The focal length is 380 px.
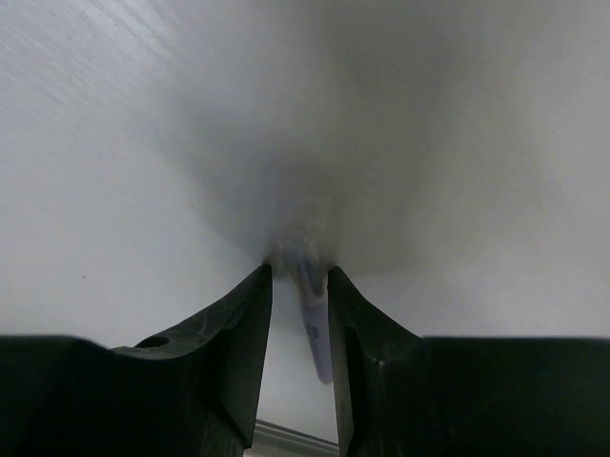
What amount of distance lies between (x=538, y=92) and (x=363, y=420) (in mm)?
90

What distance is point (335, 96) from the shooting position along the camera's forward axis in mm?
95

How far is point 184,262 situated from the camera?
14.0 cm

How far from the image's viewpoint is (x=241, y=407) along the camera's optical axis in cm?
8.9

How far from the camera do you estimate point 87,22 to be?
0.081 m

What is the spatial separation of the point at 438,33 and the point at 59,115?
0.097 metres

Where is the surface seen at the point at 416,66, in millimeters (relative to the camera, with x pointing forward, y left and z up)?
(90, -25, 39)

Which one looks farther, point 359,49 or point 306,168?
point 306,168

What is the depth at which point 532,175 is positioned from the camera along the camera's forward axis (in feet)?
0.376

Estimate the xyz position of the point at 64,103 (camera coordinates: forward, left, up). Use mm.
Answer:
(94, 63, 31)

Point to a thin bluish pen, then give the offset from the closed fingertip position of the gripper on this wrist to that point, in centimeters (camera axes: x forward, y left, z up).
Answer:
(313, 309), offset (1.5, -0.6, -1.8)

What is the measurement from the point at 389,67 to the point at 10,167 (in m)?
0.110

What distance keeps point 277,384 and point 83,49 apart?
19.5cm

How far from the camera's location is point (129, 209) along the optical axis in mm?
120

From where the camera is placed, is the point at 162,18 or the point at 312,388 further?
the point at 312,388

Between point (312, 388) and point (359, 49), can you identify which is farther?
point (312, 388)

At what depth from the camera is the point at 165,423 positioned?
0.172 ft

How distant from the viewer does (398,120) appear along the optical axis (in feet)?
0.328
